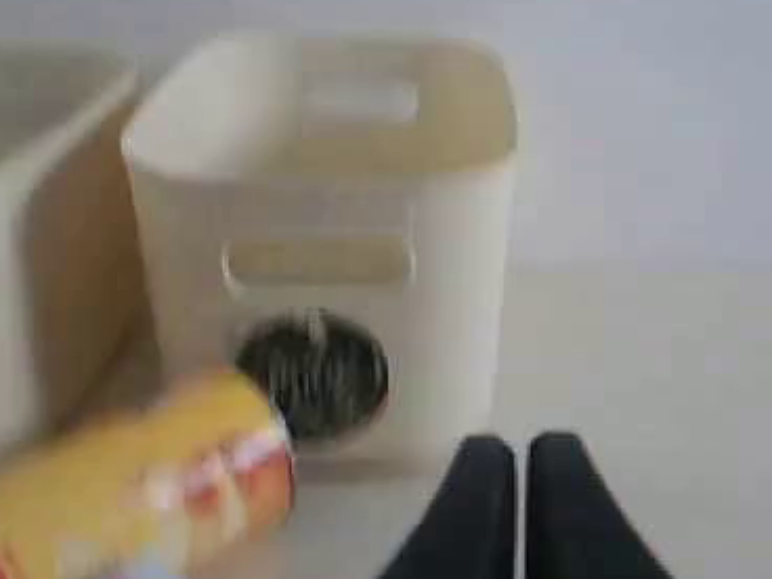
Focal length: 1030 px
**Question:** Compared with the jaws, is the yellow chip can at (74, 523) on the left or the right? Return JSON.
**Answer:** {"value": "left"}

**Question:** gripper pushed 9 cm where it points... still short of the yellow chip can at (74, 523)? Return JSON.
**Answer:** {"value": true}

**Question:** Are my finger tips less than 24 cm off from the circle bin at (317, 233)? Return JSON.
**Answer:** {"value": false}

